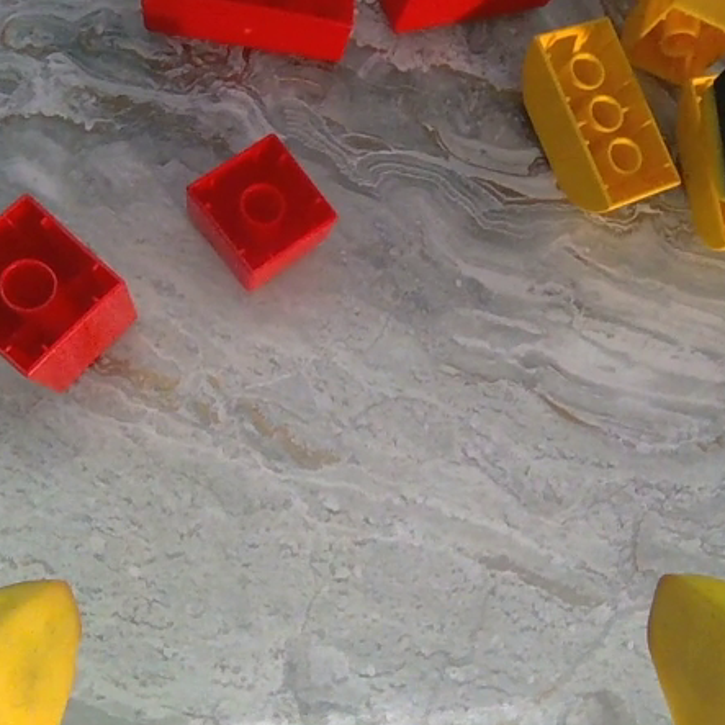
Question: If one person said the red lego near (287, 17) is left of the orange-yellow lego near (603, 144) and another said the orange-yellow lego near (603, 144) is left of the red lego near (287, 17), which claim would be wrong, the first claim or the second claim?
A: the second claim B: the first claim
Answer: A

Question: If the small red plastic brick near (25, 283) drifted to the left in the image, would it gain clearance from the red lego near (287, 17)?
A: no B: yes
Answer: B

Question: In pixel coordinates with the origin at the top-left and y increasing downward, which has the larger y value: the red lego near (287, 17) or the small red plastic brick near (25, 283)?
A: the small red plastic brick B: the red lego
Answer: A

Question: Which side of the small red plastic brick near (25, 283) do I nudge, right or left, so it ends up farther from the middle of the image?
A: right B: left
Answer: A

